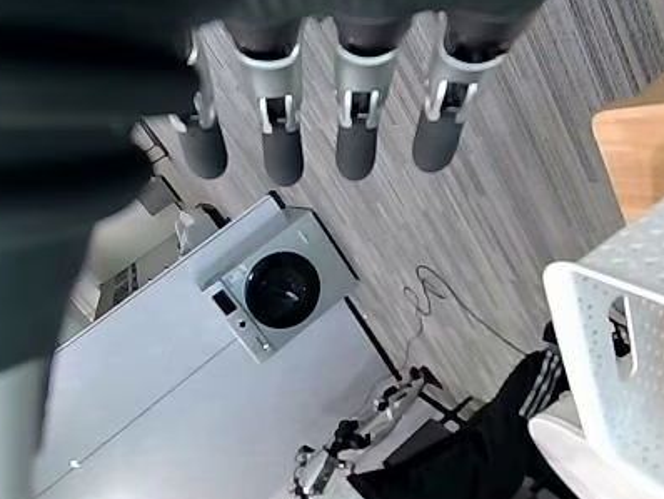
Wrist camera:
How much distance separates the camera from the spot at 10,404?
Looks like 67 millimeters.
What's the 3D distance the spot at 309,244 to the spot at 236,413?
~709 millimeters
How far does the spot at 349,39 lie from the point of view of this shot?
133 millimeters, roughly.
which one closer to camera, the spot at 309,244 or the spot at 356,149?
The spot at 356,149, I think.
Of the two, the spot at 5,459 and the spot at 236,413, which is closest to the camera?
The spot at 5,459 is nearer.
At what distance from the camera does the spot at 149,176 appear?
The camera is 64 millimeters from the spot at 149,176.
